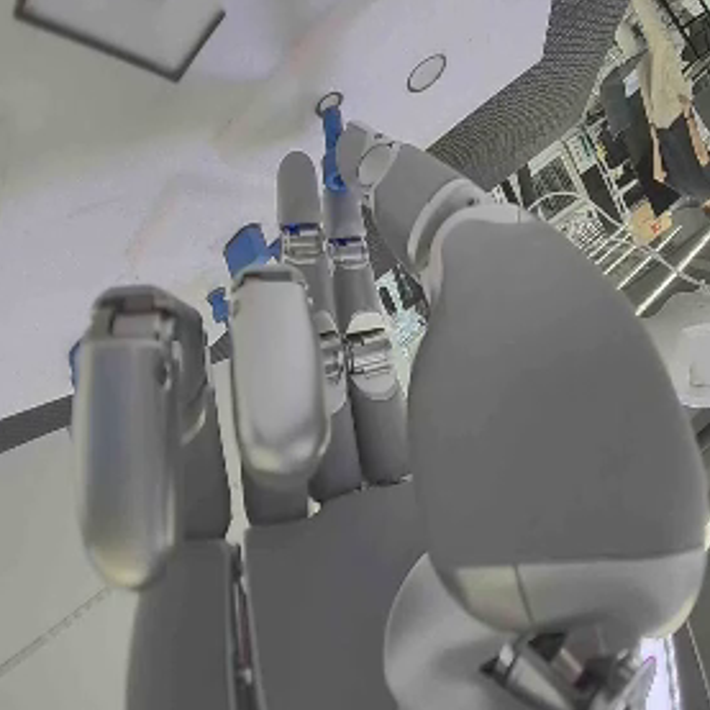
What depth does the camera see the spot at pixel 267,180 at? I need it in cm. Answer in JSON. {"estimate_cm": 15.9}
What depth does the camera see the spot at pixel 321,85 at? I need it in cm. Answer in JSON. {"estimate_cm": 11.9}
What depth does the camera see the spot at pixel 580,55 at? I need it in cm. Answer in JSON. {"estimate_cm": 21.0}
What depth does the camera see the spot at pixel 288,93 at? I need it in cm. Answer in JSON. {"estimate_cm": 11.4}
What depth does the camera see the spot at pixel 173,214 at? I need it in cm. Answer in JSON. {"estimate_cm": 13.8}
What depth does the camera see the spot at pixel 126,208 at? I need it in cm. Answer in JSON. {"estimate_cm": 11.7}
